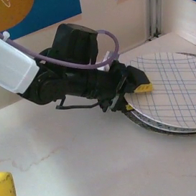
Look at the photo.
From the camera's viewpoint, the farther of pixel (137, 99) and pixel (12, 110) is pixel (12, 110).
From the camera's viewpoint, the farther of pixel (145, 40) and pixel (11, 164) is pixel (145, 40).
From the camera's viewpoint, the farther of pixel (52, 173) and the blue grid at pixel (184, 90) is the blue grid at pixel (184, 90).
Pixel (166, 121) sits 55.9 cm from the camera.
Seen from the camera, pixel (98, 88) lies at a depth of 49.8 cm.
The blue grid at pixel (184, 90) and pixel (11, 164) are 39.6 cm apart.
The distance from pixel (166, 121) to pixel (98, 88) is 16.2 cm.
